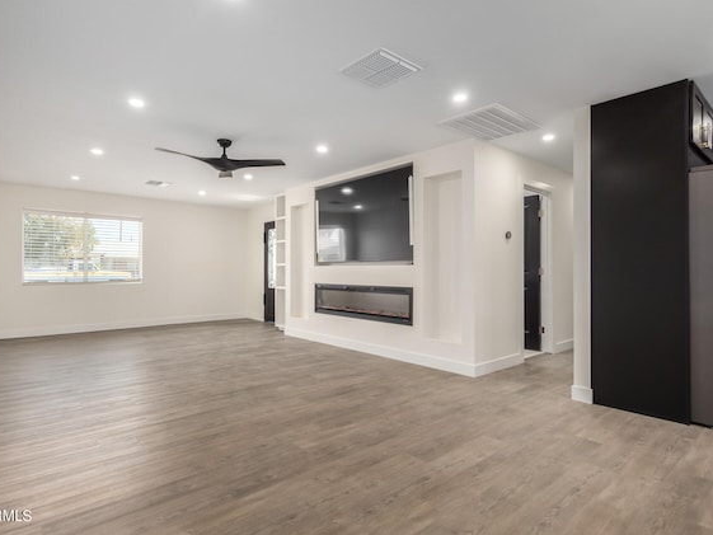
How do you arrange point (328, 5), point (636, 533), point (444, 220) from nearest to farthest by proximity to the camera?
point (636, 533), point (328, 5), point (444, 220)

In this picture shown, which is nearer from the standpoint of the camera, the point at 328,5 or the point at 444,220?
the point at 328,5

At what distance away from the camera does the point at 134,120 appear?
12.8 feet

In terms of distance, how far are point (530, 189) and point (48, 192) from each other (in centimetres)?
790

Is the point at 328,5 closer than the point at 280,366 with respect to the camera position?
Yes

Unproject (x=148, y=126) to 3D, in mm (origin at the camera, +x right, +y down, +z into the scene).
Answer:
(-2086, -1410, 4063)

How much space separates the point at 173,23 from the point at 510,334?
4.50 m

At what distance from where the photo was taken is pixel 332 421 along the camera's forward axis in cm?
311

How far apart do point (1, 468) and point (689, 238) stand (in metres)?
4.85

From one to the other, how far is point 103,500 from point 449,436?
6.81ft

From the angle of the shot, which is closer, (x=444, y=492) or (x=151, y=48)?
(x=444, y=492)

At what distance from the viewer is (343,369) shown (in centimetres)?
477

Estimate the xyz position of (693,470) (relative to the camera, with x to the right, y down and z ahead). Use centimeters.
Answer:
(195, 118, 241)

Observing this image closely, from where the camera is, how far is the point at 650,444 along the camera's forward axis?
109 inches

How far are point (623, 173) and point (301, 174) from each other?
4181 millimetres

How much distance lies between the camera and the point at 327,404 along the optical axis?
350 cm

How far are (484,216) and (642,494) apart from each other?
3.04 m

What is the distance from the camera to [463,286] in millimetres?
4634

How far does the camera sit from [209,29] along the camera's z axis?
245 cm

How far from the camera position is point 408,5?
7.39 ft

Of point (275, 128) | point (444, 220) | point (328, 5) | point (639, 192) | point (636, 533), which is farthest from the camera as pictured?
point (444, 220)

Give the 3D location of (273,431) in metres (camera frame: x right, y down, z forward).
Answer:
(-0.59, 1.17, 2.91)

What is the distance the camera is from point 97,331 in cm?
757
